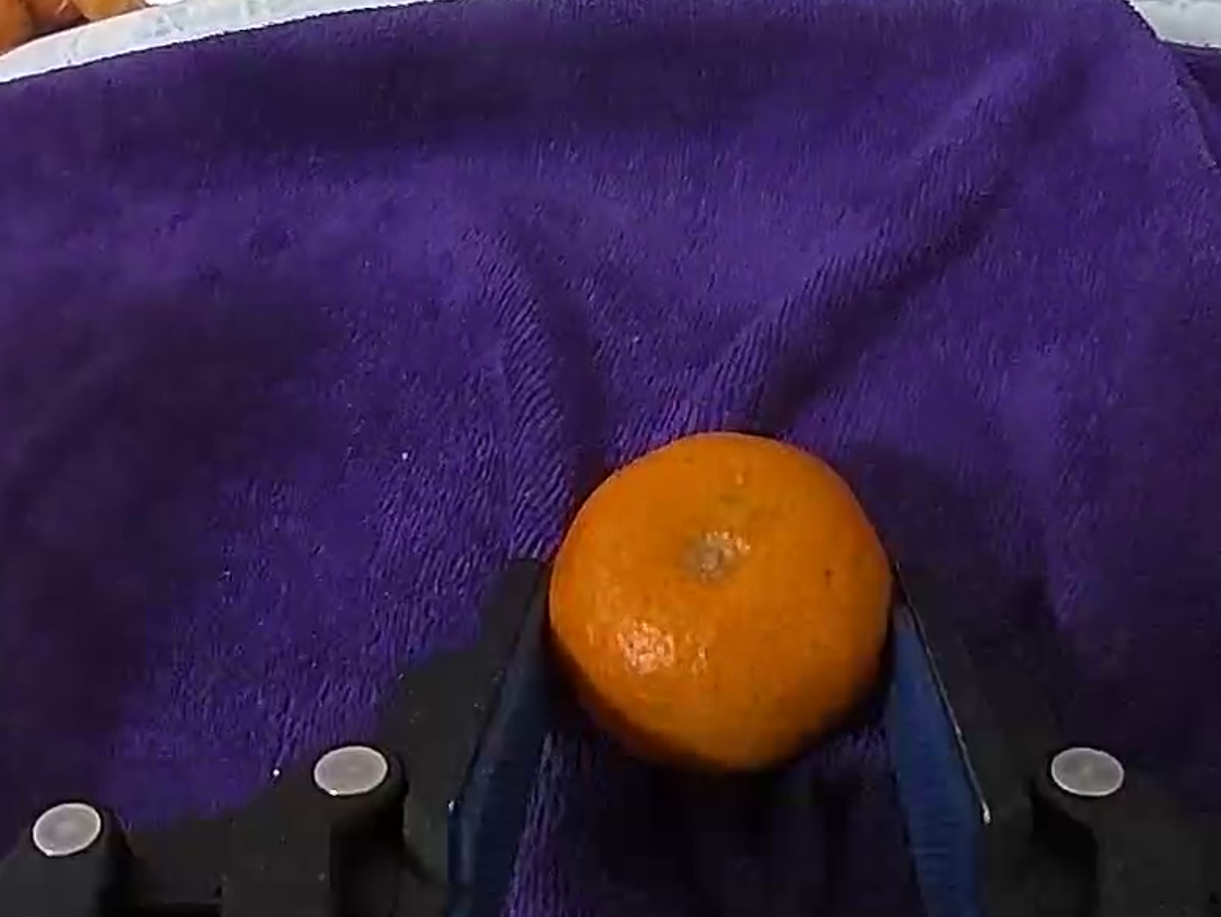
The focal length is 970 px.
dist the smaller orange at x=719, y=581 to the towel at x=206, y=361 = 5 in
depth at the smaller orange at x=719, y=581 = 4 in
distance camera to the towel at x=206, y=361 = 7 in
